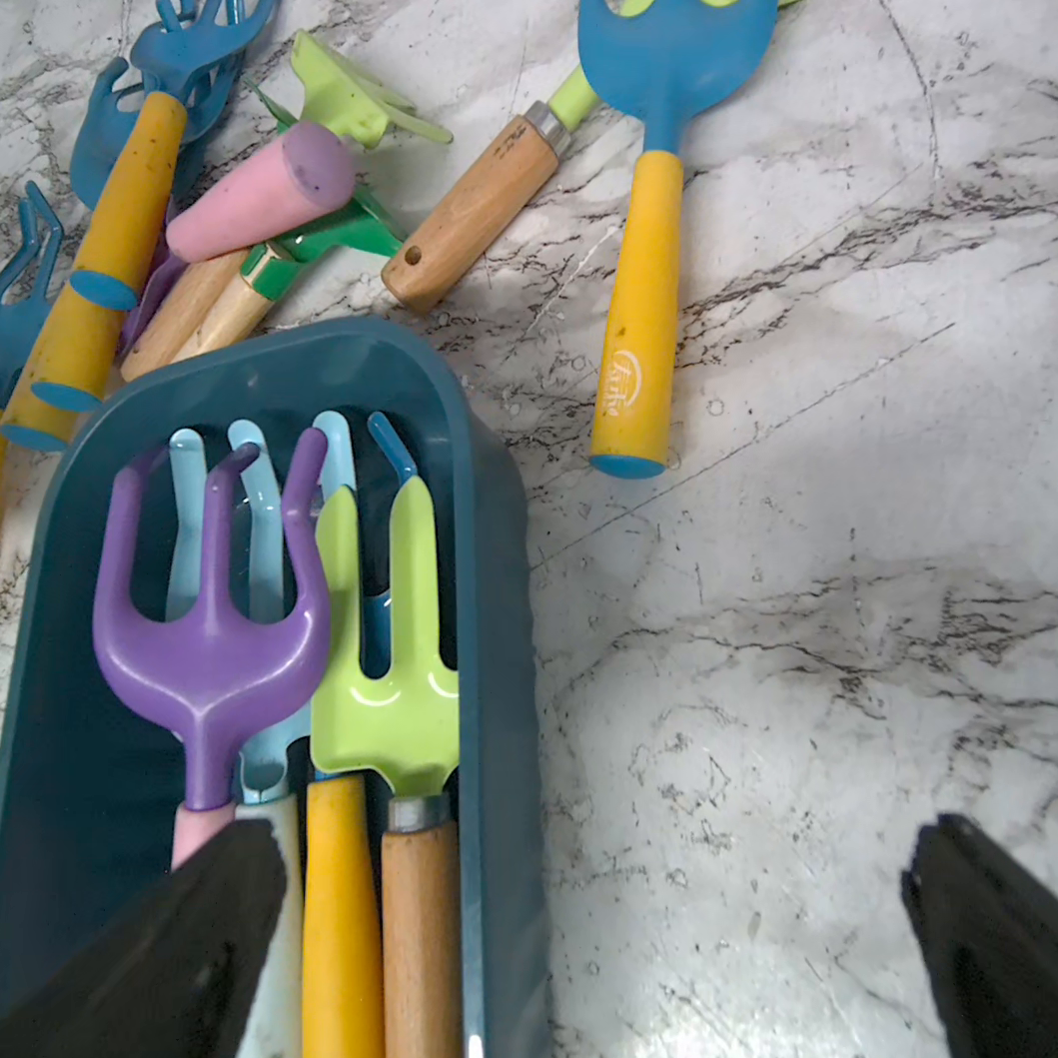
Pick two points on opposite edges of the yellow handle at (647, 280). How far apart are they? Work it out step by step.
Actual size ≈ 10.5 cm
Endpoints: (626, 476), (662, 151)
Apparent size = √((662 - 626)² + (476 - 151)²) = 327 px
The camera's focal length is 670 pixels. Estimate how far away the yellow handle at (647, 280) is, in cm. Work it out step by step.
Distance from the camera = focal length · actual size / apparent size = 670 · 10.5 / 327 = 21.5 cm
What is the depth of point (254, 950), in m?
0.09
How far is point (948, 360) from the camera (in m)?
0.21
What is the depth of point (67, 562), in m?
0.23
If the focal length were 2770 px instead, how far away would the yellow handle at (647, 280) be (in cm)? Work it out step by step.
Distance from the camera = focal length · actual size / apparent size = 2770 · 10.5 / 327 = 88.9 cm
